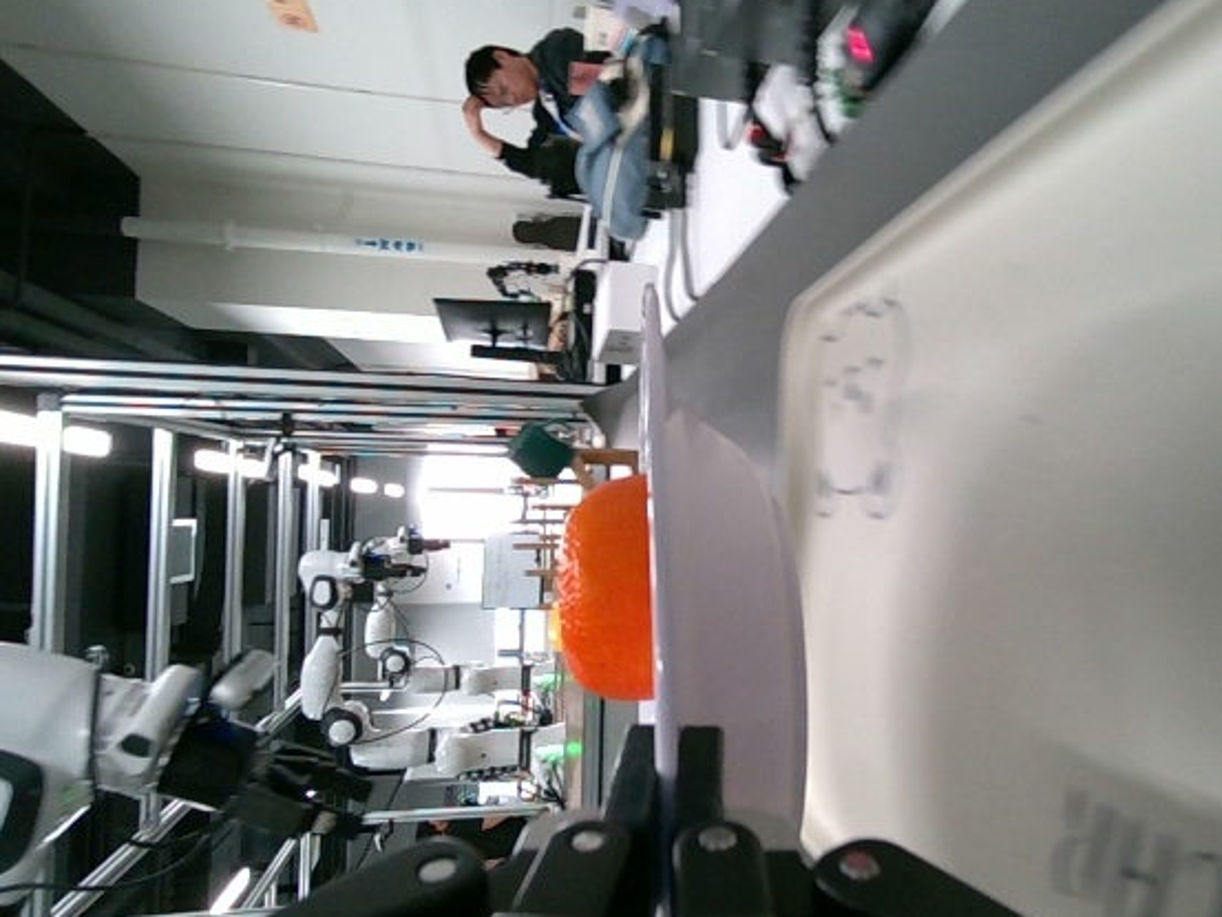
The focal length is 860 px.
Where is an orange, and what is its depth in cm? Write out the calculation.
Pixel: (602, 573)
Edge pixels: (600, 485), (607, 697)
Span in pixels = √((607 − 600)² + (697 − 485)²) = 212 px
Physical span ≈ 5.7 cm
Depth = focal length × physical span / span in pixels = 860 × 5.7 / 212 = 23.1 cm
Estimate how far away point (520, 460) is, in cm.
113.9
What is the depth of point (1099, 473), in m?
0.215
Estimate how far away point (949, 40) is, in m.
0.307
